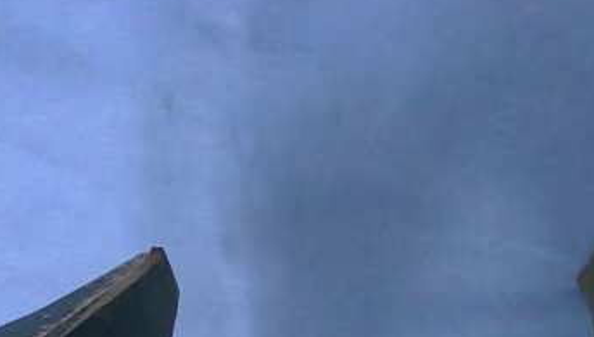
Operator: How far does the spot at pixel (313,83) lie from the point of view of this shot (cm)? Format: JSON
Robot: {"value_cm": 16.6}
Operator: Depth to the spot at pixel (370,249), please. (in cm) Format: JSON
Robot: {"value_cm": 16.3}
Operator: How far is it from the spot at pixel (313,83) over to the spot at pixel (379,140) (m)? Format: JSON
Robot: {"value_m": 0.019}
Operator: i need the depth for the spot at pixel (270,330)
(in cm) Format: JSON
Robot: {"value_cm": 17.1}
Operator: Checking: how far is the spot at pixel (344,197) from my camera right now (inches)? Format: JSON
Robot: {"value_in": 6.5}
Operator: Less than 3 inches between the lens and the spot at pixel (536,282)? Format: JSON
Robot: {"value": false}
